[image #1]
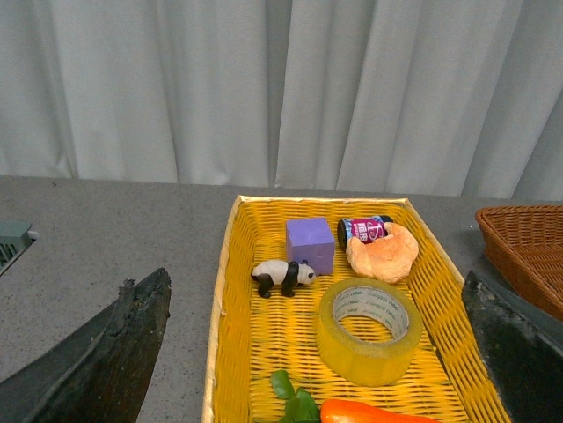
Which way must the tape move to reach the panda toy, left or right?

Left.

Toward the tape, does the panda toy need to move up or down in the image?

Down.

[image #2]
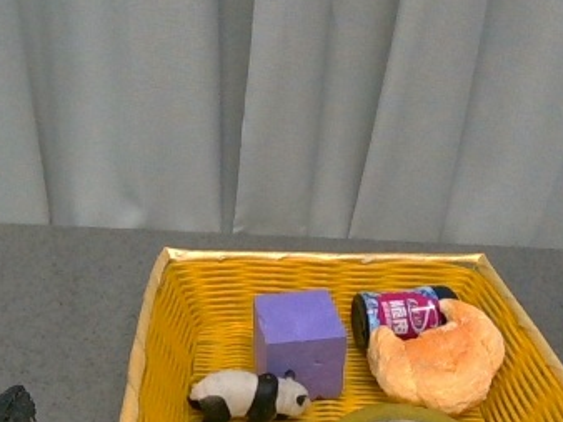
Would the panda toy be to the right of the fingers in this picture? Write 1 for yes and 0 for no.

0

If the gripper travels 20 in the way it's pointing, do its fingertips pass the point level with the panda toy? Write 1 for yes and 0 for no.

1

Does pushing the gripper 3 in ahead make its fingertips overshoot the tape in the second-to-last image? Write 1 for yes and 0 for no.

0

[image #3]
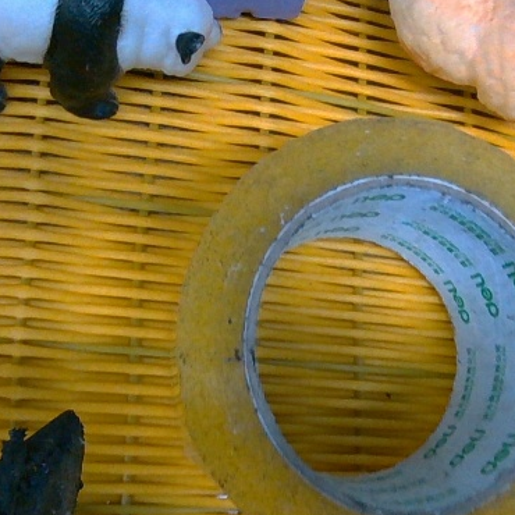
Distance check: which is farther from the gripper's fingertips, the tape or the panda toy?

The panda toy.

